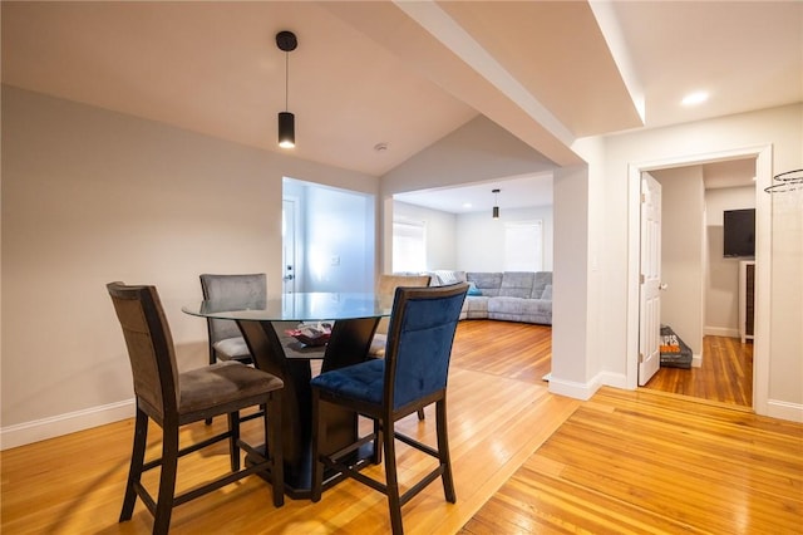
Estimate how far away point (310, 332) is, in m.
1.996
